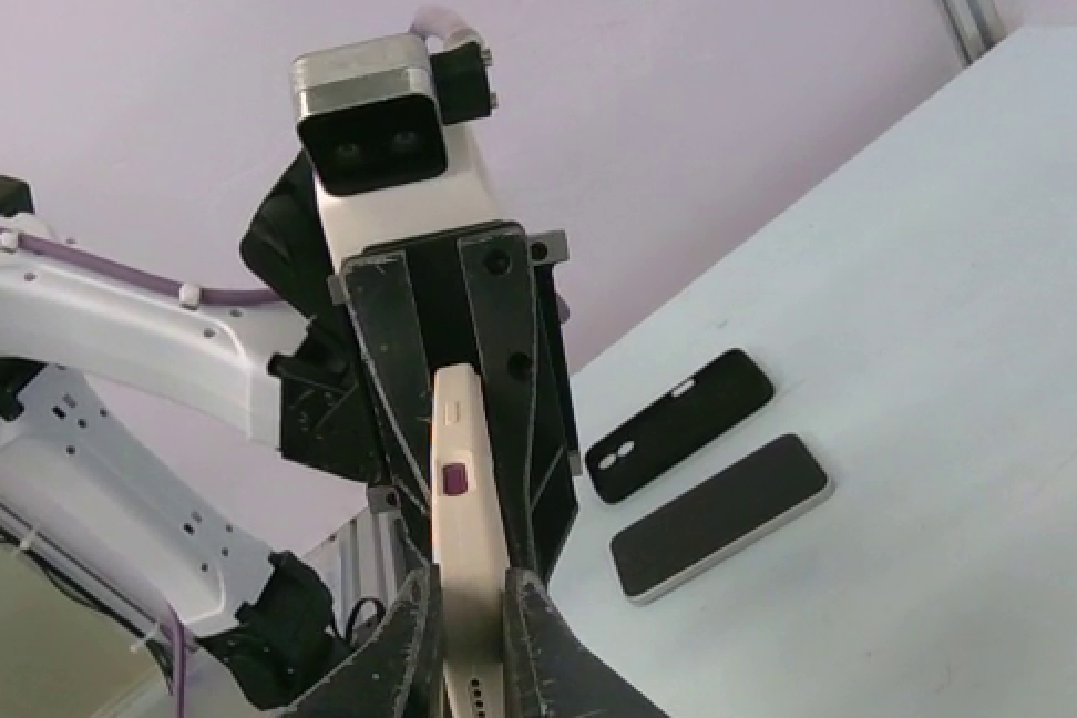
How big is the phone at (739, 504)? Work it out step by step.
Physical span ≈ 14.4 cm
Edges: (619, 575), (815, 461)
Apparent span = √((815 − 619)² + (575 − 461)²) = 227 px
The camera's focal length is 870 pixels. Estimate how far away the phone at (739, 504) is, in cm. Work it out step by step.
Depth = focal length × physical span ÷ apparent span = 870 × 14.4 ÷ 227 = 55.2 cm
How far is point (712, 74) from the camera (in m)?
0.79
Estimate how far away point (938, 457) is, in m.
0.49
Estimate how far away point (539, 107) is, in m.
0.78
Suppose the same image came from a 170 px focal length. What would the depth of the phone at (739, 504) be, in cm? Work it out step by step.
Depth = focal length × physical span ÷ apparent span = 170 × 14.4 ÷ 227 = 10.8 cm
